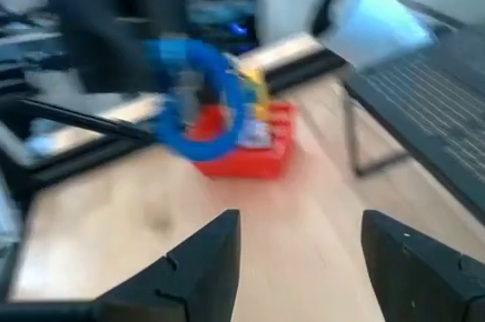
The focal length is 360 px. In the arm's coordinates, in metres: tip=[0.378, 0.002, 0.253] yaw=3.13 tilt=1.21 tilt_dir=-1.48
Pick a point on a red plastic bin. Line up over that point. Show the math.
Red plastic bin: at (247, 162)
Where the gripper would land: below the picture
Offset right in the picture ≈ -0.106 m
Offset up in the picture ≈ 0.300 m
Picture right, in the arm's axes = (cos(yaw), sin(yaw)) = (cos(3.13), sin(3.13)) = (-1.000, 0.012)
Picture up, in the arm's axes = (-sin(yaw), cos(yaw)) = (-0.012, -1.000)
Move = offset right · picture right + offset up · picture up = -0.106 · (-1.000, 0.012) + 0.300 · (-0.012, -1.000) = (0.102, -0.301) m
Target = tip + move = (0.378, 0.002) + (0.102, -0.301) = (0.480, -0.299) m
Distance to move = √(0.102² + (-0.301)²) = 0.318 m
Lined up to begin with (within 0.02 m)? 0.318 ≥ 0.02, so no
